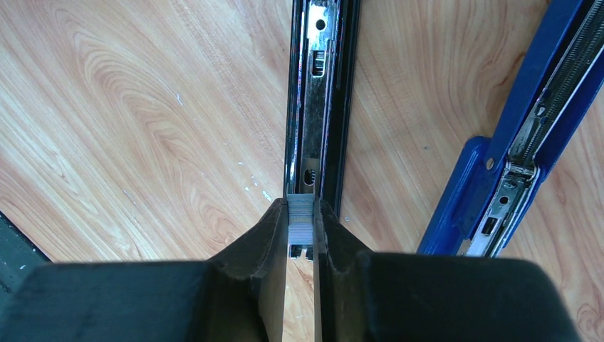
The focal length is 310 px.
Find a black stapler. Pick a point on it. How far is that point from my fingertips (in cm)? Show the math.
Where the fingertips would meet: pixel (286, 206), depth ≈ 14.9 cm
Black stapler: pixel (323, 107), depth ≈ 14.5 cm
Forward = object depth - fingertip depth = 14.5 - 14.9 = -0.4 cm
Right of the fingertips ≈ 1.7 cm
Down from the fingertips ≈ -4.7 cm
Distance = sqrt(forward^2 + right^2 + down^2) = sqrt((-0.4)^2 + 1.7^2 + (-4.7)^2) = 5.0 cm
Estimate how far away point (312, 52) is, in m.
0.14
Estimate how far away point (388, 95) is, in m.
0.16
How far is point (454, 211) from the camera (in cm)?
17.1
